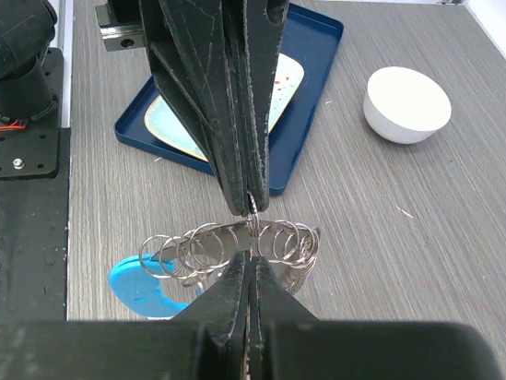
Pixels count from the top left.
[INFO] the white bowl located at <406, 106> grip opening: 10.9 cm
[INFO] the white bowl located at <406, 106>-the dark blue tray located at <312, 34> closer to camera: The white bowl
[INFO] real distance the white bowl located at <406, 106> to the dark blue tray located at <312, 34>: 19.7 cm
